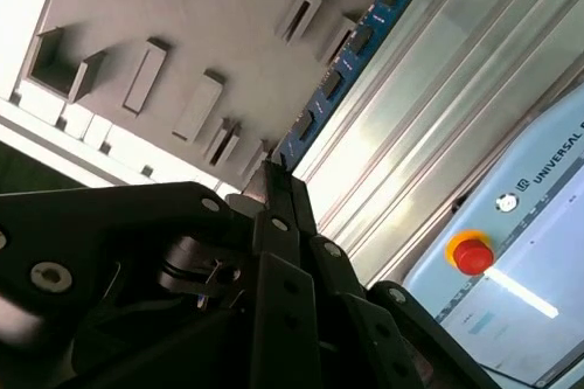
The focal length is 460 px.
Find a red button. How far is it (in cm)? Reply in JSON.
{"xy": [473, 255], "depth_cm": 36.9}
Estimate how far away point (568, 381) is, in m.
0.471
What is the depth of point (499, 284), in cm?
40.9
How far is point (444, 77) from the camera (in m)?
0.352
